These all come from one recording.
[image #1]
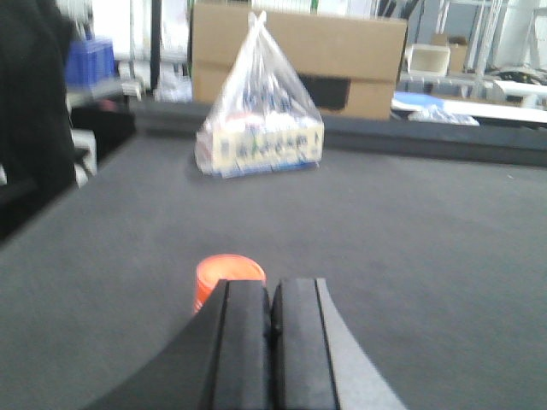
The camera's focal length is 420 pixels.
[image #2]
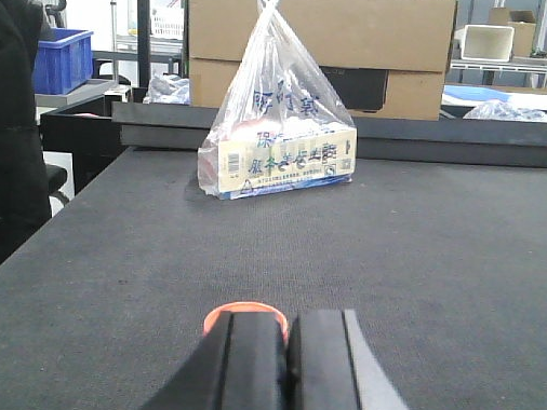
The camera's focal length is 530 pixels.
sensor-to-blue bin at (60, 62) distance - 1.387 m.
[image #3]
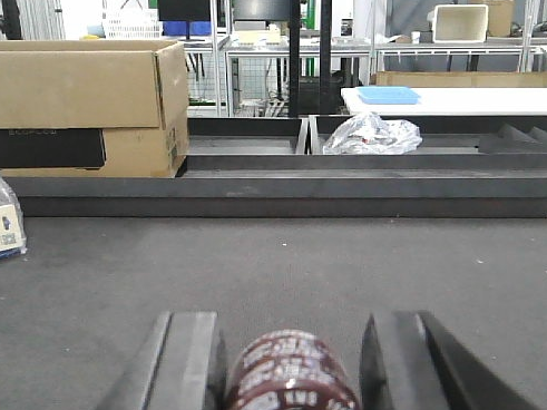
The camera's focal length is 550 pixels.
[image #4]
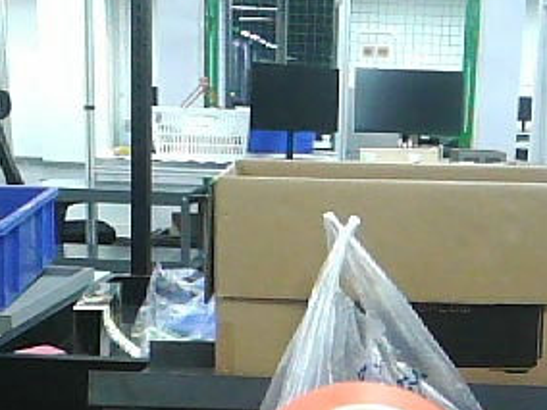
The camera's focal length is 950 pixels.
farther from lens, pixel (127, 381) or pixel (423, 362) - Pixel (127, 381).
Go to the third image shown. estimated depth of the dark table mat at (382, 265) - 0.793 m.
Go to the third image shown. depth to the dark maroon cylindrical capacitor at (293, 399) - 0.089 m.
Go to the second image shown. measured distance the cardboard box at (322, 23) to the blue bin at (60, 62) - 0.815 m.
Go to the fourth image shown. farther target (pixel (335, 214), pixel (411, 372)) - Pixel (335, 214).
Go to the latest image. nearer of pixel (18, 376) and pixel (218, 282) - Pixel (218, 282).
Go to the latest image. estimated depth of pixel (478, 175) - 1.106 m.
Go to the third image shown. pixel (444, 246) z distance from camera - 0.848 m.
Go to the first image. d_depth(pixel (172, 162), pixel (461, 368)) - 0.420 m.
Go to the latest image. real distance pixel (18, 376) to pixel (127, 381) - 0.413 m.
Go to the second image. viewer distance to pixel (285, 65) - 0.749 m.
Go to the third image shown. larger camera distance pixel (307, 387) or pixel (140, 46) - Pixel (140, 46).
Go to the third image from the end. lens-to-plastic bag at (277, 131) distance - 0.711 m.
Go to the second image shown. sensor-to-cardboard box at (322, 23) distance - 0.877 m.
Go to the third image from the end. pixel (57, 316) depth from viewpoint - 0.426 m.
